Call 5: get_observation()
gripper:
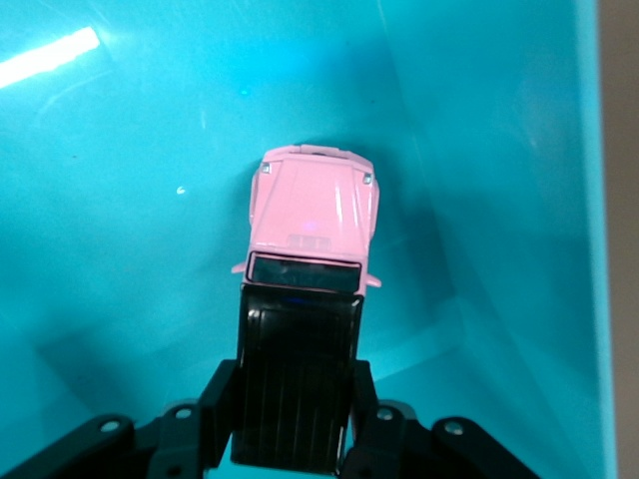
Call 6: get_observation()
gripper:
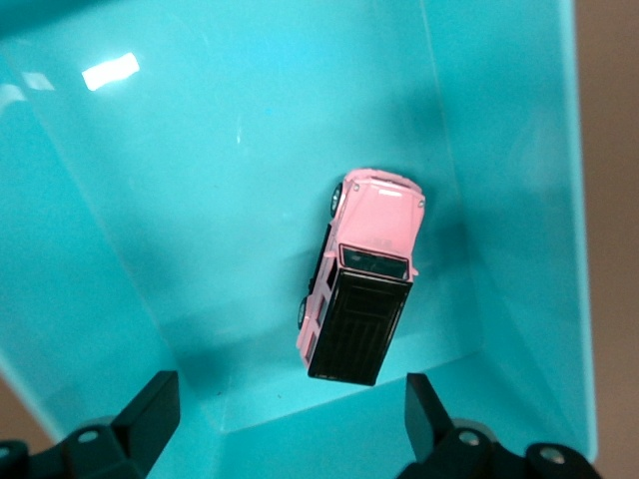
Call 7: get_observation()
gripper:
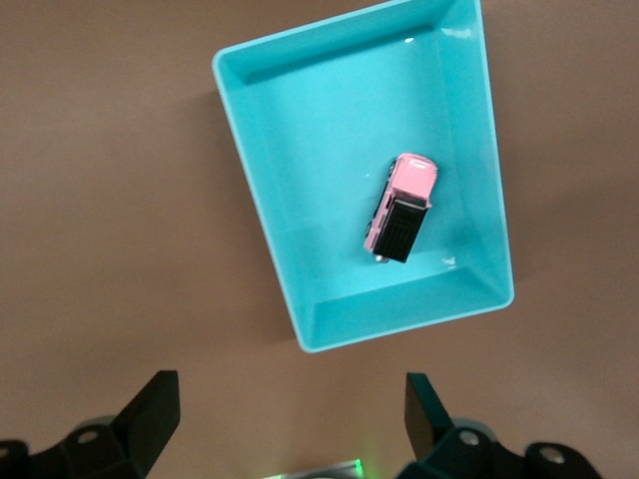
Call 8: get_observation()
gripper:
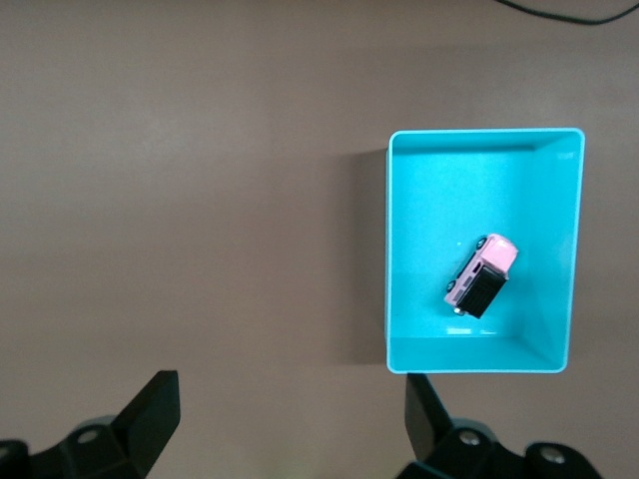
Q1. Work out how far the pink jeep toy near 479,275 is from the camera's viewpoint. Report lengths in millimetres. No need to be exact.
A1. 512 mm

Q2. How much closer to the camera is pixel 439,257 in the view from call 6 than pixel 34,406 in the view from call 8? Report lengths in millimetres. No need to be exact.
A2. 357 mm

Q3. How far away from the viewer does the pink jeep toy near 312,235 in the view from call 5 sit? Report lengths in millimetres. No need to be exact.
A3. 146 mm

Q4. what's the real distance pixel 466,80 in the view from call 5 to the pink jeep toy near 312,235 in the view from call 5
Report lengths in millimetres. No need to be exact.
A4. 76 mm

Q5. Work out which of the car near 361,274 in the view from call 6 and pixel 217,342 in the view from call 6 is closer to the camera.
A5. The car near 361,274 in the view from call 6

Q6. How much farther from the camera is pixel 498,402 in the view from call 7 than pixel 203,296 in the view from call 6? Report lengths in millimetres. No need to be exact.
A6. 304 mm

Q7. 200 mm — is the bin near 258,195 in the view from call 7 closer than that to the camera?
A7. No

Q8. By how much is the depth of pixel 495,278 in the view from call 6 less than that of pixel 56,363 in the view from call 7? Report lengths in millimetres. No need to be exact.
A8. 316 mm

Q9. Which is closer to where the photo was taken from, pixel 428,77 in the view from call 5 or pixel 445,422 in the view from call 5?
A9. Pixel 445,422 in the view from call 5

